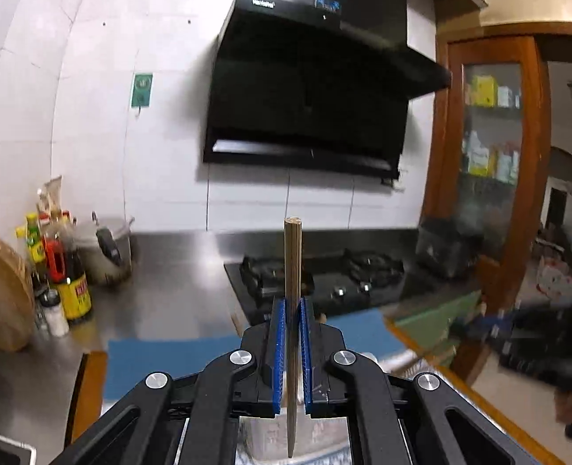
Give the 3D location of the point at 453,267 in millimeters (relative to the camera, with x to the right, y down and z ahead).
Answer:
(728, 151, 1019)

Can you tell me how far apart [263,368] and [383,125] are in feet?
4.039

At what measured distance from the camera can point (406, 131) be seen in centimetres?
126.3

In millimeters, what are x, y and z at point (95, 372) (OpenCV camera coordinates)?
(-395, 286, 404)

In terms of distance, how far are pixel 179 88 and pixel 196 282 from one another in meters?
0.697

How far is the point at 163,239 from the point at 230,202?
300 mm

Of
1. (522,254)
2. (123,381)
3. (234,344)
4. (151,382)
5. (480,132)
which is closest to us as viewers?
(151,382)

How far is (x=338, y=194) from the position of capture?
1.217 metres

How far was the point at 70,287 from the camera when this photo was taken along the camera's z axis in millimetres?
520

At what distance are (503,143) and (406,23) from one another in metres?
0.764

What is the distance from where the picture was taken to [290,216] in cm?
116.3

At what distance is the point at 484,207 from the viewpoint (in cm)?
113.4

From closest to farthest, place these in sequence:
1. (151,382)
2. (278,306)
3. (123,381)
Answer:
(151,382) → (278,306) → (123,381)

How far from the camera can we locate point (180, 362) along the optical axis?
477 mm

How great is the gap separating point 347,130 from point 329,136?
91mm

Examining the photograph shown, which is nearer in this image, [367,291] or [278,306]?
[278,306]

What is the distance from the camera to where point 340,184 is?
47.56 inches

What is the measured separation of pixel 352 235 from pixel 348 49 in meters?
0.828

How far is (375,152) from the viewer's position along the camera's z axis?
3.788 ft

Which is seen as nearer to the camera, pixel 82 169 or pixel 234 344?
pixel 234 344

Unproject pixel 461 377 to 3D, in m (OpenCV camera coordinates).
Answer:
(0.980, 0.814, 1.134)

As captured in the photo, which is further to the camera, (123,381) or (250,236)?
(250,236)

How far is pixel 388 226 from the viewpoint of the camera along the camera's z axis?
1393mm
